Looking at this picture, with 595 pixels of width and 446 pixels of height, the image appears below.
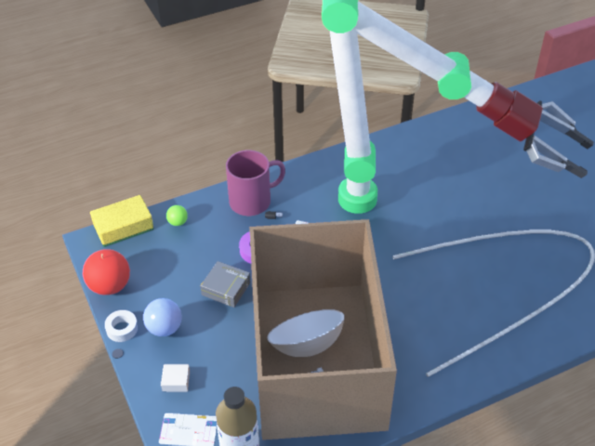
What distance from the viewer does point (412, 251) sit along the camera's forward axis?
1622mm

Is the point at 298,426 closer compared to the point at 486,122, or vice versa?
the point at 298,426

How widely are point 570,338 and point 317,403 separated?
48.5cm

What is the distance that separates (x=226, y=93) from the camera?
10.343 ft

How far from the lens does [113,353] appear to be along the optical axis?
147.7 cm

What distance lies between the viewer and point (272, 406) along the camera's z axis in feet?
4.250

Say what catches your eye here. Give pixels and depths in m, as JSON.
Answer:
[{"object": "ball", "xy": [177, 216], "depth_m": 1.651}, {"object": "sponge", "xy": [122, 220], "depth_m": 1.637}]

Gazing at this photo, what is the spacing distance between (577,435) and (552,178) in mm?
792

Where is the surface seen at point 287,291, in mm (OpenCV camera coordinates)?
(-18, 123, 1564)

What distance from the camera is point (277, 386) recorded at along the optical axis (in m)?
1.256

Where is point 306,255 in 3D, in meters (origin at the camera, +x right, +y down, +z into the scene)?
(0.015, 0.055, 1.499)

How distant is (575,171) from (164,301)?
773 mm

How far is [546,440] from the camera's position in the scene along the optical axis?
219.3cm

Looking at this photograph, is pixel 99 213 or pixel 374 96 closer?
pixel 99 213

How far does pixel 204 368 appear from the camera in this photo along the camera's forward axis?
1.457 meters

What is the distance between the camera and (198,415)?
1.395 meters

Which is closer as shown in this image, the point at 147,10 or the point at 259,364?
the point at 259,364

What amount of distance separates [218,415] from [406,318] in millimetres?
418
